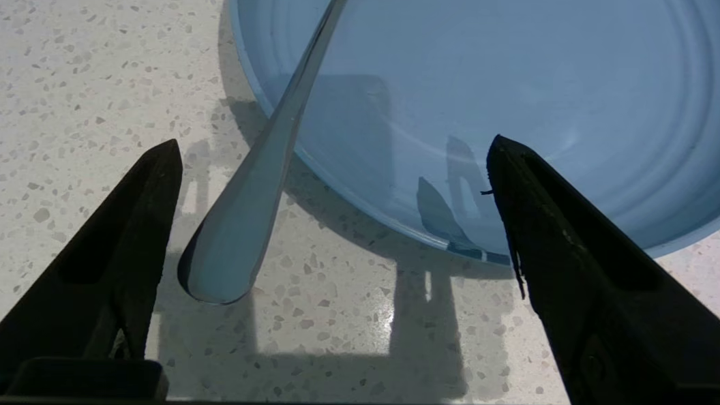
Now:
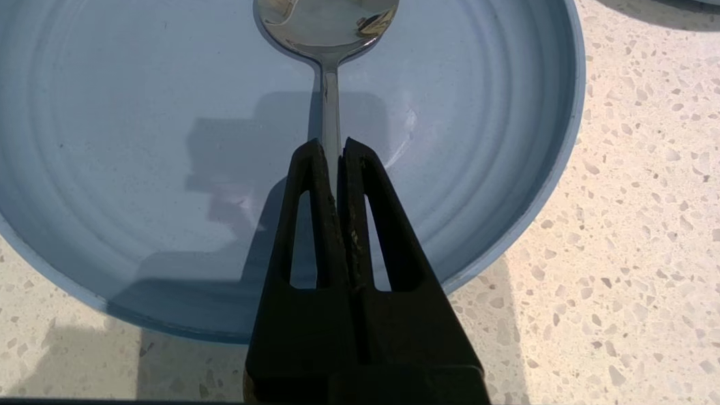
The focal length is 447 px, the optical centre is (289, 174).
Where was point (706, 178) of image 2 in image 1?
out of view
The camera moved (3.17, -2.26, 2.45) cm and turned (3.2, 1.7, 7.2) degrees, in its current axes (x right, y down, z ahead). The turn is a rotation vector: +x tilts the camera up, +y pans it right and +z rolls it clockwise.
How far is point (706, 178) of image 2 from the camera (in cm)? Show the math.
Match in image 1: out of view, so can't triangulate
Depth ≈ 15.1 cm
